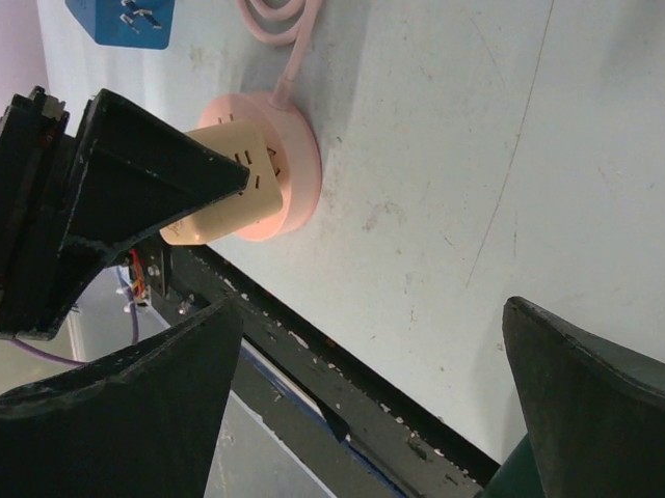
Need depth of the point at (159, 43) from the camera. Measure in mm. 392 millimetres
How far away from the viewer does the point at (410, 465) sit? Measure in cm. 30.2 centimetres
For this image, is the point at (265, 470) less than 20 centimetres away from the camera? nope
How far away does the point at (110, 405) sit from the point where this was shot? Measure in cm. 8.0 centimetres
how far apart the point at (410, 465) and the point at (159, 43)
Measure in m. 0.392 metres
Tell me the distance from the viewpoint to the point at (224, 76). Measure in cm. 35.1 centimetres
